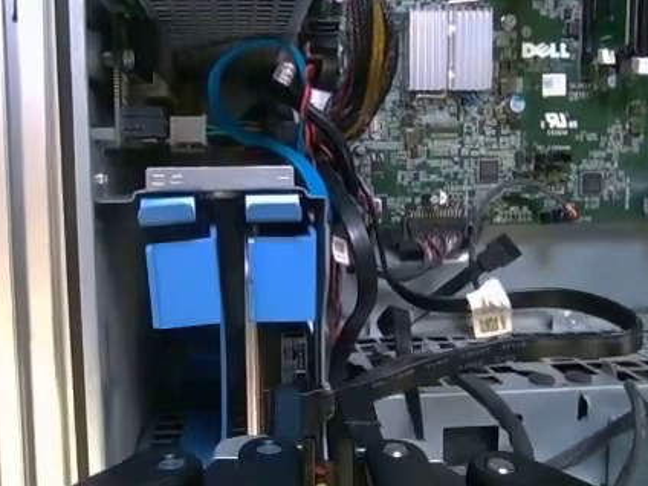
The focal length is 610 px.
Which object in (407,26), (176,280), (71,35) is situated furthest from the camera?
(407,26)

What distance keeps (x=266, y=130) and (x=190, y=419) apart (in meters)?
0.134

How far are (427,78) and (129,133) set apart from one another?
0.176 meters

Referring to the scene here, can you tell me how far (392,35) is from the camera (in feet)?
0.788

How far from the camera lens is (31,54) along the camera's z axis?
12.08 inches

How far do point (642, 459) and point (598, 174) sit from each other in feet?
0.505

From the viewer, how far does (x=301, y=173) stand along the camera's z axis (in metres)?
0.223

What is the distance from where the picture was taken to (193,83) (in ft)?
0.785

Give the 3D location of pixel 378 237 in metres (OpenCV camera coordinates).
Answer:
(0.027, -0.003, 0.316)

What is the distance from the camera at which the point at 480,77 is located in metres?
0.313

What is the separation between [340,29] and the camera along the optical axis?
0.296 metres

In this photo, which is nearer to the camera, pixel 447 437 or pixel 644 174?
pixel 447 437

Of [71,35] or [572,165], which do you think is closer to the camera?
[71,35]

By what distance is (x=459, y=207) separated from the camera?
1.080ft

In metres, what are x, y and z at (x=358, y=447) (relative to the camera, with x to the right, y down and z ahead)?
(0.007, 0.040, 0.121)

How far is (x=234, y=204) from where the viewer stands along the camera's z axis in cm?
18.5

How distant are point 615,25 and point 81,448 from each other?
0.301 meters

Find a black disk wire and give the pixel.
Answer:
(498, 347)
